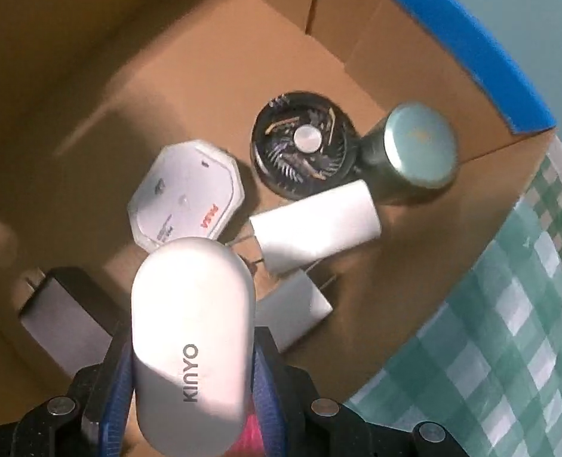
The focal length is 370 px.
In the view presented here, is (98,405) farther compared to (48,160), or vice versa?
(48,160)

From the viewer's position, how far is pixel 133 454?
177 millimetres

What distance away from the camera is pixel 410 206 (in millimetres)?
207

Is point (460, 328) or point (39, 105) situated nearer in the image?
point (39, 105)

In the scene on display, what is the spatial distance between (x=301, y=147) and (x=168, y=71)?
0.099 m

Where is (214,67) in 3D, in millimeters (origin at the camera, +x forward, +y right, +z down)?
(210, -37, -100)

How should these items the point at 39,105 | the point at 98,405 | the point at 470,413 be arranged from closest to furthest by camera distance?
the point at 98,405 < the point at 39,105 < the point at 470,413

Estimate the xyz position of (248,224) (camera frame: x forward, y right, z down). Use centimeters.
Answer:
(20.7, -1.8, -0.2)

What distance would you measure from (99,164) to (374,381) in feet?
0.708

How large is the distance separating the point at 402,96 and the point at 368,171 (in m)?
0.054

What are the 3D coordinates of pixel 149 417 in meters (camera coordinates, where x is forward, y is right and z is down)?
(0.093, -0.036, 0.056)

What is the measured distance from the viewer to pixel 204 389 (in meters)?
0.095

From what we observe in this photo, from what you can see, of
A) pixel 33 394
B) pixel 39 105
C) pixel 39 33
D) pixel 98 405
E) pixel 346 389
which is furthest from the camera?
pixel 39 105

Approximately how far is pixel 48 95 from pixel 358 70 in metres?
0.198

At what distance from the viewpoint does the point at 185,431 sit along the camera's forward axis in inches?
3.72

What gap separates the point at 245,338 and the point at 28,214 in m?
0.180

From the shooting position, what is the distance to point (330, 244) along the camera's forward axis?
0.538ft

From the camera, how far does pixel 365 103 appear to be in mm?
220

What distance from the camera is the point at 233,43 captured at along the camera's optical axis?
8.36 inches

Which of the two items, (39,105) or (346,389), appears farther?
(39,105)

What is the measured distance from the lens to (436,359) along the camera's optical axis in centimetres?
21.8

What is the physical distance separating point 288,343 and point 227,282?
7.8cm

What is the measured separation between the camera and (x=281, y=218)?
0.532ft
